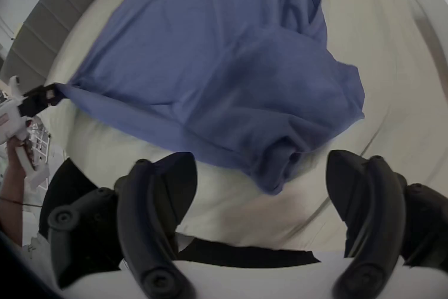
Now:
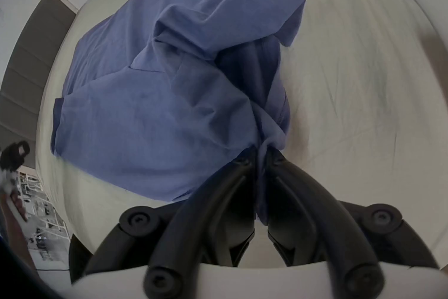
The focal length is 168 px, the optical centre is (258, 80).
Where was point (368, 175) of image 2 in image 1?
[380, 74]
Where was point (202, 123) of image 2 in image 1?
[280, 24]
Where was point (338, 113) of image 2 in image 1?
[360, 37]
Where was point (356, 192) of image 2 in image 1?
[373, 81]
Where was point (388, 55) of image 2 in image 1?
[391, 20]
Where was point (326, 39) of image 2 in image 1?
[354, 4]
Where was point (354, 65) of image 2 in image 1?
[370, 19]
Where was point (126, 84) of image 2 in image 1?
[206, 6]
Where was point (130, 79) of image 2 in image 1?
[211, 3]
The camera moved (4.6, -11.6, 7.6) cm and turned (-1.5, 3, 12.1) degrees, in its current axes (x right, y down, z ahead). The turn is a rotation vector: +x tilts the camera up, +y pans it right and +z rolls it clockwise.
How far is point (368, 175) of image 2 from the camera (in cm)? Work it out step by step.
In image 1: (380, 74)
Lens distortion: too large to triangulate
Depth ≈ 10.0 cm
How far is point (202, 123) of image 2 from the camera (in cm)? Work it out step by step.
In image 1: (280, 24)
Lens distortion: small
With the camera's turn undone = (280, 24) rotated by (1.5, -3, -12.1) degrees = (259, 17)
Shift in y = 17 - 123 = -106 px
Pixels from centre = 17 - 80 = -63 px
Depth = (focal length × move down - pixels from centre × move ahead) / shift = (168 × (-11.6) - (-63) × 7.6) / (-106) = (-1948.8 - (-478.8)) / (-106) = -1470 / (-106) = 13.9 cm
